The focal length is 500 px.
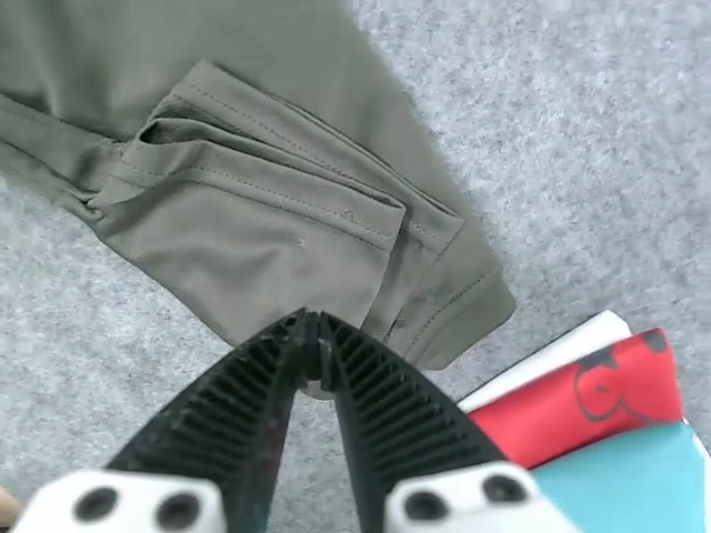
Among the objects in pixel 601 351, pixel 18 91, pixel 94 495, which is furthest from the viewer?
pixel 601 351

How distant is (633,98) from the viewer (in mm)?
212

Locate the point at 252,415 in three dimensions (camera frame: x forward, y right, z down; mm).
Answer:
(95, -18, 29)

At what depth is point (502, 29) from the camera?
0.647 ft

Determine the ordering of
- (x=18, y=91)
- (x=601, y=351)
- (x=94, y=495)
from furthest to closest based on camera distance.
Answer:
(x=601, y=351), (x=18, y=91), (x=94, y=495)

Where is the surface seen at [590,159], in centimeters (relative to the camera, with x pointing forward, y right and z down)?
(21.9, 10.4, -4.3)

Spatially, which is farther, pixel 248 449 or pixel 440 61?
pixel 440 61

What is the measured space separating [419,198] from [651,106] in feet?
0.34

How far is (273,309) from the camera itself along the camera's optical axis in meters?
0.22

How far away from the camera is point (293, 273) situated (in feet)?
0.72

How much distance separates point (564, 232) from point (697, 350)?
106 millimetres

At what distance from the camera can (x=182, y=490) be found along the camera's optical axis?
0.246 feet

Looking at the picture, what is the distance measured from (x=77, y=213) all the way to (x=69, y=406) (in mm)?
99

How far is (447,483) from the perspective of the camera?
0.08 meters

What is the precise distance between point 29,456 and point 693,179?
34.3 cm

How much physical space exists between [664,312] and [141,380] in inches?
10.12

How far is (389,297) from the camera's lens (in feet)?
0.76

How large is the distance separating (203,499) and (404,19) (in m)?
0.18

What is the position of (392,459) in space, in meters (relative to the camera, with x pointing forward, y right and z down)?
(0.086, 0.007, 0.034)

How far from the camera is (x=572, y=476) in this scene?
0.21m

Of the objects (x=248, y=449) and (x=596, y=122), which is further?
(x=596, y=122)

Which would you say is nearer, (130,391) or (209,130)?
(209,130)

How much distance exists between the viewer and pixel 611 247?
0.772 feet
